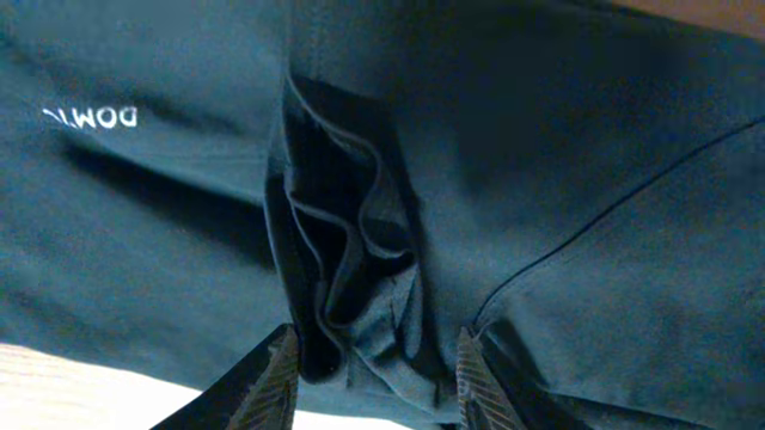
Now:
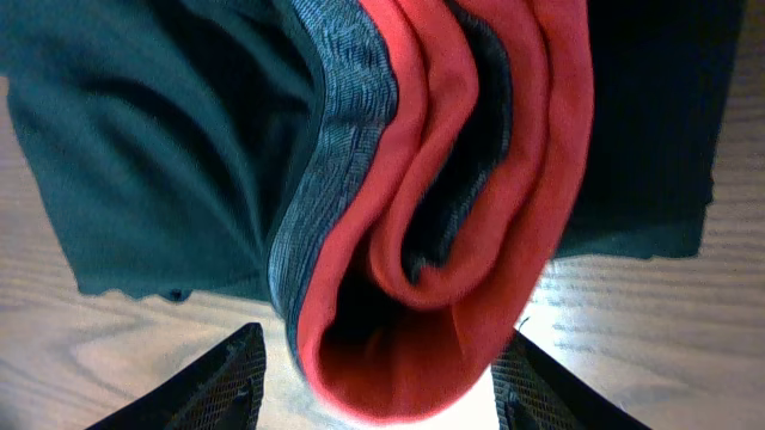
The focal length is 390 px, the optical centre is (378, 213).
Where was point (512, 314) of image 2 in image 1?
moved
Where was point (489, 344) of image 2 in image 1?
moved
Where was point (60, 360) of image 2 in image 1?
out of view
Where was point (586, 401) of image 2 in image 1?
on the gripper
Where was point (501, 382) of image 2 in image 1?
on the gripper
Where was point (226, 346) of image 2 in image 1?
on the gripper
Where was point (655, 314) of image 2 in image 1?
out of view
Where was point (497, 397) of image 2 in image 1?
on the gripper
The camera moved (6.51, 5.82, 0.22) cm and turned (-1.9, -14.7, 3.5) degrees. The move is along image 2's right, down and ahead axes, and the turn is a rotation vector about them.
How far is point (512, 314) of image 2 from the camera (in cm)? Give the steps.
Match in image 1: it moved, so can't triangulate
Estimated depth ~ 8.2 cm
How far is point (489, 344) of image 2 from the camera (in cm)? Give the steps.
Match in image 1: it moved, so can't triangulate
Estimated depth ~ 8.1 cm
